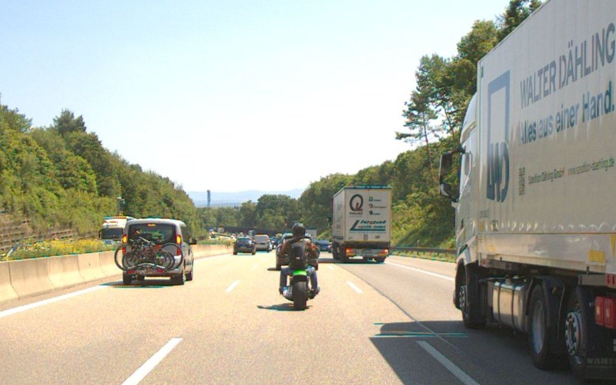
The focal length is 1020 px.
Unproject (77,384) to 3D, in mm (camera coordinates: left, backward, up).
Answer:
(2304, -10205, -1829)

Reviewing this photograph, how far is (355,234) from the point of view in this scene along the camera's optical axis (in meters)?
54.7

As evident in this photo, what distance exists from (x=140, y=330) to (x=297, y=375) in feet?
17.9

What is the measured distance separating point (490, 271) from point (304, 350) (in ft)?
12.3

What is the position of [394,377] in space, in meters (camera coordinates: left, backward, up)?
(-0.93, -10.92, -1.89)

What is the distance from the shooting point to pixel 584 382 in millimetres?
10474

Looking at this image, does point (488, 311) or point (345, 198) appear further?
point (345, 198)

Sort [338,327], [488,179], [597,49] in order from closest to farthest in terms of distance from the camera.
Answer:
[597,49]
[488,179]
[338,327]

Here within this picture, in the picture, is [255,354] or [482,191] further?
[482,191]

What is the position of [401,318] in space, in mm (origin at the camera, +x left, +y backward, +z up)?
(-1701, -18519, -2175)

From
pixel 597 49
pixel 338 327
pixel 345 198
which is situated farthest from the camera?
pixel 345 198

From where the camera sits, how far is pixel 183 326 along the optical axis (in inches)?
651

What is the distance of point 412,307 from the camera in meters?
20.8

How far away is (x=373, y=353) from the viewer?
514 inches

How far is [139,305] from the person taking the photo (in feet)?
69.8

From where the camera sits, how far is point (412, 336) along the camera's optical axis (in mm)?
15102

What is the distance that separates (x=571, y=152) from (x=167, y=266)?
62.0 feet

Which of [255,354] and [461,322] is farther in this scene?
[461,322]

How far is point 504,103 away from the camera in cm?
1371

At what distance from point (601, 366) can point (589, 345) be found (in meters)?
0.27

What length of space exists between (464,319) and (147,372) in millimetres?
8686

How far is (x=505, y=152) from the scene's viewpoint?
13.7 m

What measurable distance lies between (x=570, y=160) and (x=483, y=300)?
5216 millimetres
